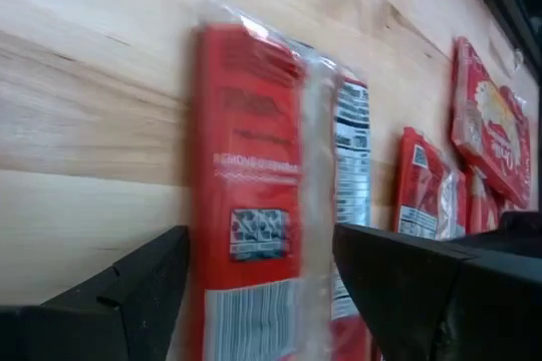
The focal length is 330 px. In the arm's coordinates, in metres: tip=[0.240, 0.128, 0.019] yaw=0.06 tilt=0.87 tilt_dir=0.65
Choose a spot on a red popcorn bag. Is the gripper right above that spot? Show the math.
Red popcorn bag: at (270, 231)
Going straight down, the gripper lands at: (255, 240)
Gap right in the image ≈ 0.007 m
Gap up in the image ≈ 0.003 m
Image right, in the arm's axes = (cos(yaw), sin(yaw)) = (cos(0.06), sin(0.06)) = (0.998, 0.060)
Image up, in the arm's axes = (-sin(yaw), cos(yaw)) = (-0.060, 0.998)
Move = gap right × image right + gap up × image up = 0.007 × (0.998, 0.060) + 0.003 × (-0.060, 0.998) = (0.007, 0.003) m
Target = tip + move = (0.240, 0.128) + (0.007, 0.003) = (0.247, 0.131) m
Length of the move = √(0.007² + 0.003²) = 0.008 m
Lined up (within 0.02 m)? 0.008 < 0.02, so yes
